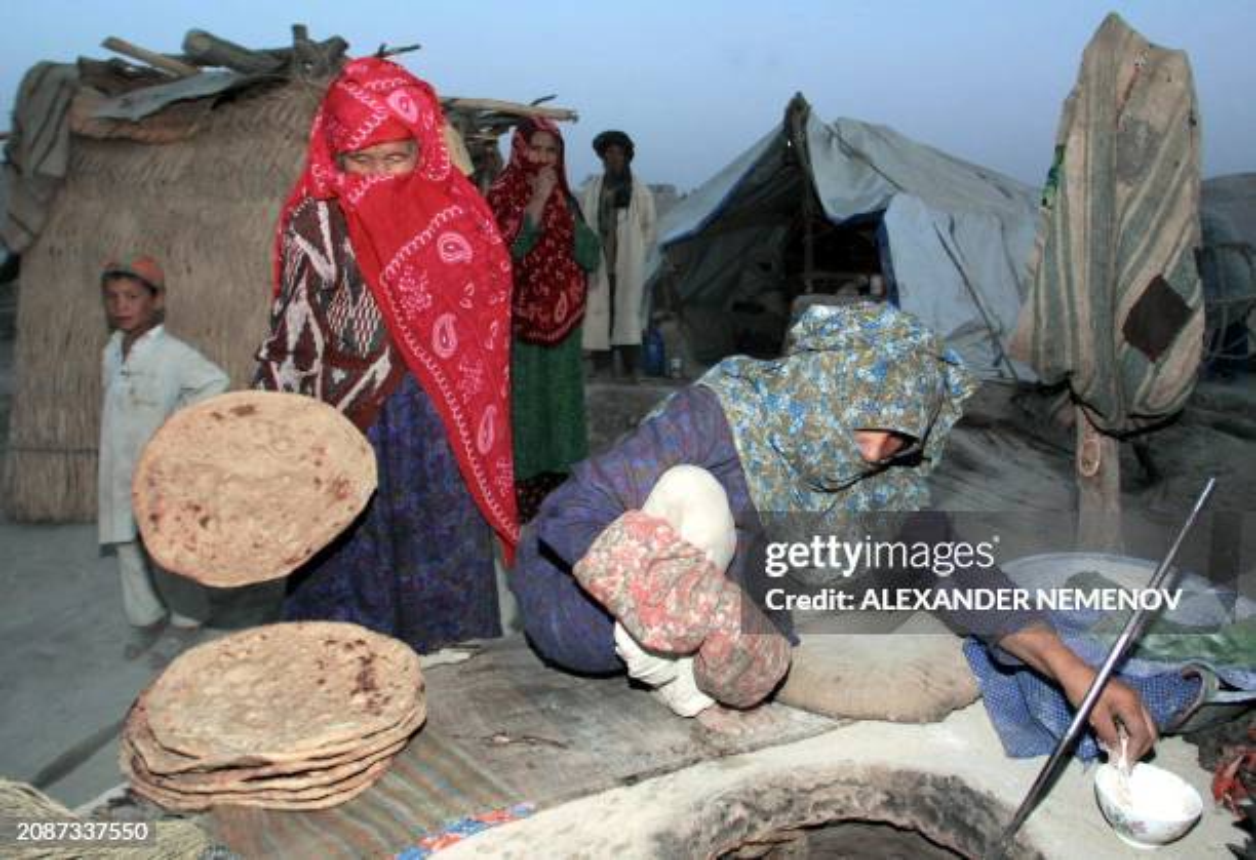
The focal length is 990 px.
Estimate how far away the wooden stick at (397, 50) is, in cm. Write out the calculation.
Edge pixels: (375, 51), (418, 51)
Physical span ≈ 15.9 cm
Span in the image = 418 - 375 = 43 px
Depth = focal length · physical span / span in the image = 990 · 15.9 / 43 = 366.1 cm
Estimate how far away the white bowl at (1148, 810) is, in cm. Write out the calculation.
Edge pixels: (1096, 802), (1203, 803)
Physical span ≈ 16.6 cm
Span in the image = √((1203 - 1096)² + (803 - 802)²) = 107 px
Depth = focal length · physical span / span in the image = 990 · 16.6 / 107 = 153.6 cm
